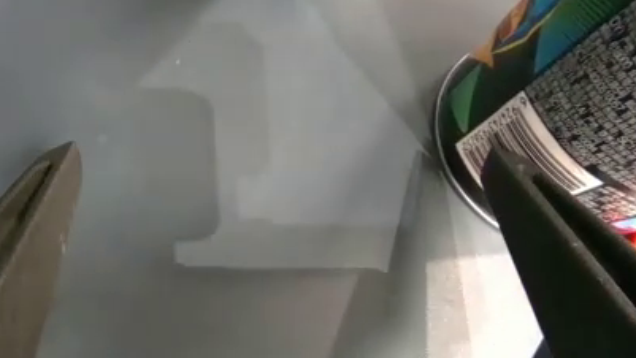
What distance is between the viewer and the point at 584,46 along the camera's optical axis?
0.097 m

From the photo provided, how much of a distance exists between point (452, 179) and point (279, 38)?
0.217 ft

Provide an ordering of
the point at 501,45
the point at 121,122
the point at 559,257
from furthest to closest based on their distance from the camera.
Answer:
1. the point at 121,122
2. the point at 501,45
3. the point at 559,257

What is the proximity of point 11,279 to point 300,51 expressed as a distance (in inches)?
4.18

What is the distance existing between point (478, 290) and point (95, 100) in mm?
120

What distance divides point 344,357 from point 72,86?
10.8 centimetres

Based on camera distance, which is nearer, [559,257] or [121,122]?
[559,257]

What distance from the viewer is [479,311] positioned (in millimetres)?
145

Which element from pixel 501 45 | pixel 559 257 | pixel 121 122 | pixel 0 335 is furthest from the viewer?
pixel 121 122

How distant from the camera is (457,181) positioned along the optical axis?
0.154 metres

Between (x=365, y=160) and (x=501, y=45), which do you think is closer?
(x=501, y=45)

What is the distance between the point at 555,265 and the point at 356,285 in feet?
0.171

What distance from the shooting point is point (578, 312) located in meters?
0.097

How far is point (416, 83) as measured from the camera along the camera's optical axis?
163 mm

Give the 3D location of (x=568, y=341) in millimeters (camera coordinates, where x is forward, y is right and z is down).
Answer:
(99, 44, 29)

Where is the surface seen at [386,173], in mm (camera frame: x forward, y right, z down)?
(152, 19, -1)

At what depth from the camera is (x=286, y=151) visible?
0.150 meters

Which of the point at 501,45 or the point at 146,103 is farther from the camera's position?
the point at 146,103

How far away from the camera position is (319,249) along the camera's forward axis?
0.468 feet

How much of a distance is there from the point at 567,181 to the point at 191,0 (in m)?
0.115

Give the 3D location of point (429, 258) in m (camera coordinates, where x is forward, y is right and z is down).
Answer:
(0.146, 0.030, 0.022)

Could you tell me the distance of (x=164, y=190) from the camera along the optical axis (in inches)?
5.54

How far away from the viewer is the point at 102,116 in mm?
144
